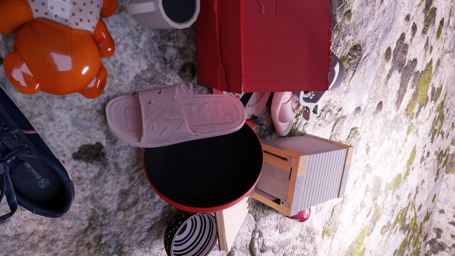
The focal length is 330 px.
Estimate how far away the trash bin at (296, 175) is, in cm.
84.8
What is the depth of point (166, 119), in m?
0.510
